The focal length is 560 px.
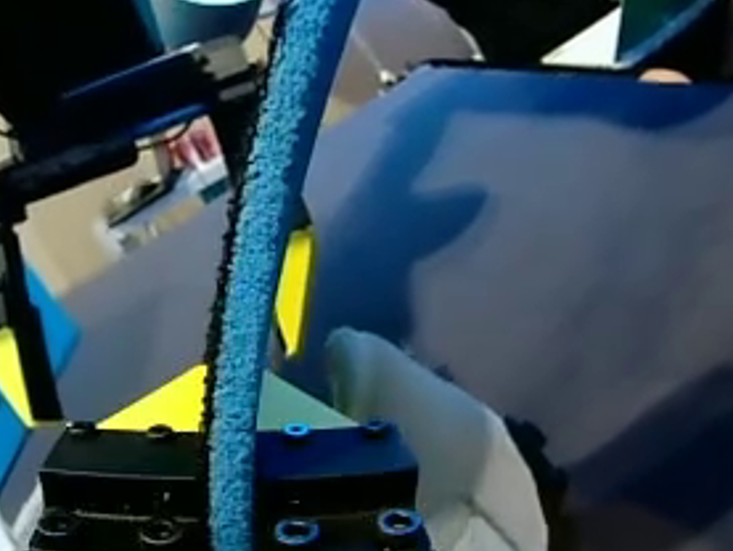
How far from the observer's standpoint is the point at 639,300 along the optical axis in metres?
0.25

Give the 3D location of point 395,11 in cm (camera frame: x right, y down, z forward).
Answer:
(13.6, -92.8, 186.0)

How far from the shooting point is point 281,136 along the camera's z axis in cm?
5.6

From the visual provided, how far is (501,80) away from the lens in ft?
2.13

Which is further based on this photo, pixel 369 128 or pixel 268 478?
pixel 369 128

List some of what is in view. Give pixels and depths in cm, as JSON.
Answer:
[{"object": "insole", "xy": [305, 67], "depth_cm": 5.4}]

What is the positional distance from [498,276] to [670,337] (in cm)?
13.0

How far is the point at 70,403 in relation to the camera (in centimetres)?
47.3

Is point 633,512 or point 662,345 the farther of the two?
point 662,345

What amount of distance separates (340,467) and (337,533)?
0.036 feet

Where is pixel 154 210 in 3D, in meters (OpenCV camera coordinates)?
(-0.643, -0.189, 1.615)

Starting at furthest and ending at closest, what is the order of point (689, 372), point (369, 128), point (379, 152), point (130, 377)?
1. point (369, 128)
2. point (379, 152)
3. point (130, 377)
4. point (689, 372)

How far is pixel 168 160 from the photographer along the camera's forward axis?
184.2 cm

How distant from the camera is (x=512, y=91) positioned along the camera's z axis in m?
0.59

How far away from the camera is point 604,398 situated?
0.718ft

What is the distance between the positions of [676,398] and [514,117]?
1.273 ft

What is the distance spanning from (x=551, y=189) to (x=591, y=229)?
0.07 m

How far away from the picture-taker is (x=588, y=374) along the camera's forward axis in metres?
0.23
